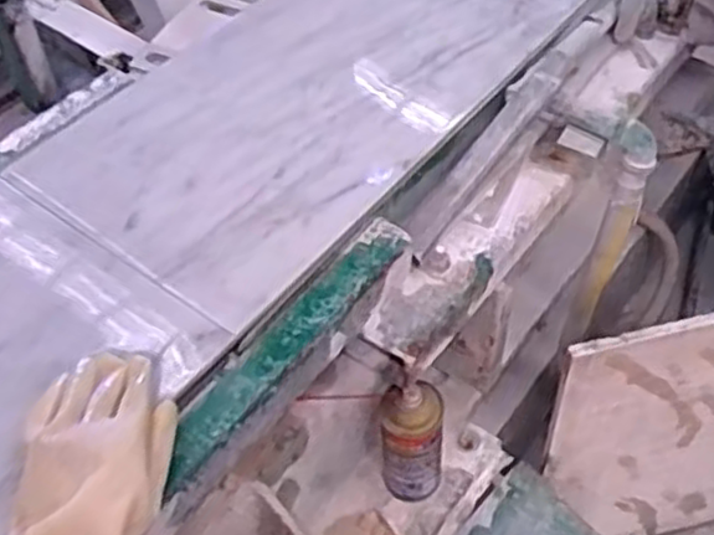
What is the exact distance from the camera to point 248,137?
778mm

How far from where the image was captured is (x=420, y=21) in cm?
86.4

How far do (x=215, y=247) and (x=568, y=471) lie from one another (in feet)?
1.76

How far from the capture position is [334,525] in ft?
2.93

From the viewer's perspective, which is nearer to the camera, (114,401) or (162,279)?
(114,401)

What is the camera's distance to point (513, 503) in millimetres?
938

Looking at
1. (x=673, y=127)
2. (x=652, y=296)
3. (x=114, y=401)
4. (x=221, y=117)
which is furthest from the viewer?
(x=652, y=296)

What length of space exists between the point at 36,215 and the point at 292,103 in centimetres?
24.3

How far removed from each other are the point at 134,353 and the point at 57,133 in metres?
0.24

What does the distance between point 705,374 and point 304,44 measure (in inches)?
22.09

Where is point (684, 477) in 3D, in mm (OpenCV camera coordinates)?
(443, 283, 1098)

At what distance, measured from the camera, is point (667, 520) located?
119.1 cm

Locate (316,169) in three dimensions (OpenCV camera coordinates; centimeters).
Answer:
(-3.5, -9.0, 76.5)

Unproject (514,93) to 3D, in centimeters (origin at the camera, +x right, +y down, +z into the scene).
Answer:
(15.3, -16.9, 79.0)

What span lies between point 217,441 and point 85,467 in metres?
0.10

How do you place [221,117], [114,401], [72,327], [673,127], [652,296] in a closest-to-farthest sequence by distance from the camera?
[114,401] → [72,327] → [221,117] → [673,127] → [652,296]

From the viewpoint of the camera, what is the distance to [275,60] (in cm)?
82.5

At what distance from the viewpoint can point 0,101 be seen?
1383 millimetres

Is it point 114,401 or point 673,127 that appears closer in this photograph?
point 114,401

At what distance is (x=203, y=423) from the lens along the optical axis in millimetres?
625

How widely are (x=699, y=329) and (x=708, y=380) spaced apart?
11.7 centimetres

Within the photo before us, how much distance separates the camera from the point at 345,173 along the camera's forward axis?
76.3 cm

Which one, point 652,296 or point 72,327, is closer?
point 72,327
